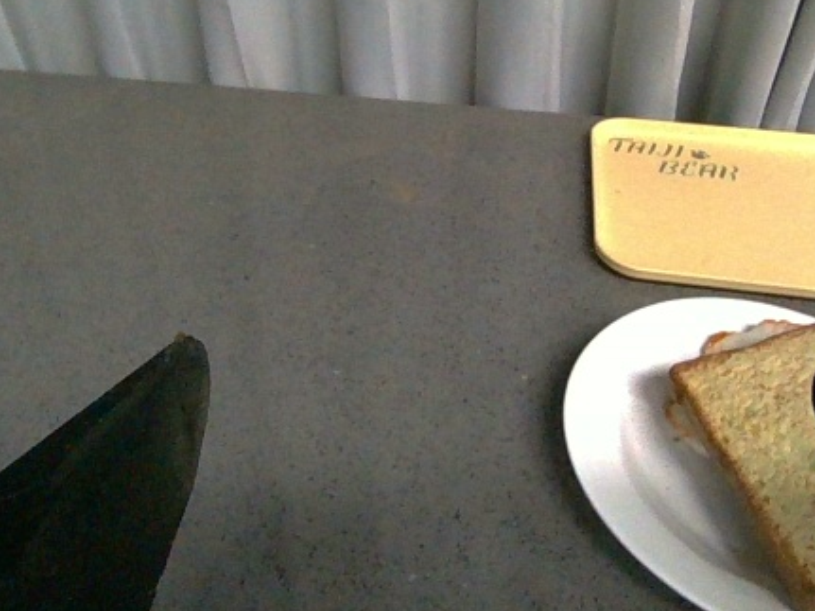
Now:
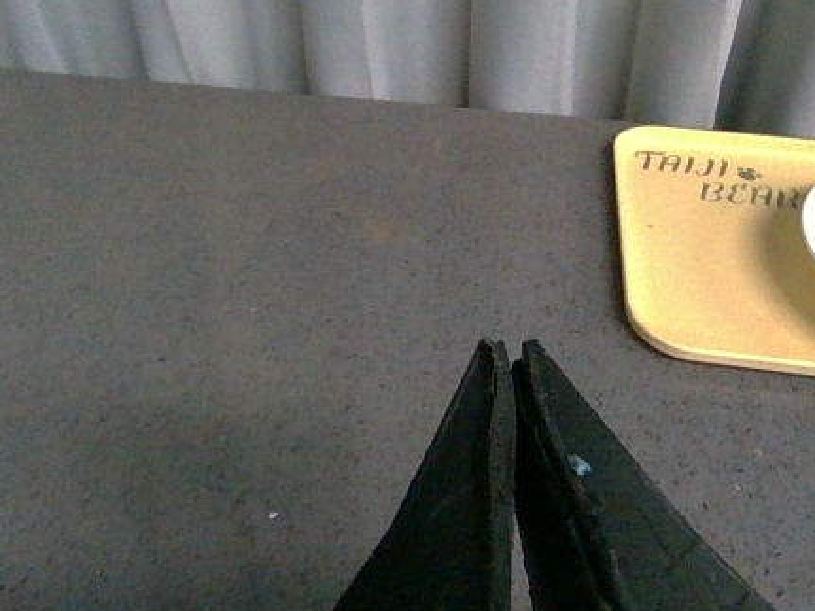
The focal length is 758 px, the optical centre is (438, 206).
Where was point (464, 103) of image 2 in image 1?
[471, 102]
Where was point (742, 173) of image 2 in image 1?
[694, 154]
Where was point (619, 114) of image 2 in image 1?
[600, 109]
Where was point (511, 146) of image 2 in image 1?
[509, 134]
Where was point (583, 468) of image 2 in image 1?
on the gripper
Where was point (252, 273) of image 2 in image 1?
[309, 222]
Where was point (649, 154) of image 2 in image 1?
[620, 140]
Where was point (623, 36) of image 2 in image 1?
[600, 46]
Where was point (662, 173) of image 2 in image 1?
[630, 154]
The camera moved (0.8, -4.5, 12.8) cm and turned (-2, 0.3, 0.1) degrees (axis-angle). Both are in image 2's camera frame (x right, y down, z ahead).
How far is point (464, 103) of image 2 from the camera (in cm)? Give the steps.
Same point in image 1: (471, 102)
Lens distortion: small
With the camera's turn undone = (471, 102) rotated by (2, -0.3, -0.1) degrees = (467, 75)
Disparity in y = 75 − 103 = -28 px
Pixels from centre = 75 − 206 = -131 px
Depth = (focal length × move down − pixels from centre × move ahead) ÷ disparity = (758 × (-4.5) − (-131) × 12.8) ÷ (-28) = (-3411 − (-1676.8)) ÷ (-28) = -1734.2 ÷ (-28) = 61.9 cm
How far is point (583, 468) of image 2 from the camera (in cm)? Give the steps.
Same point in image 1: it moves with the camera, so can't triangulate
Depth by eye ≈ 7.3 cm
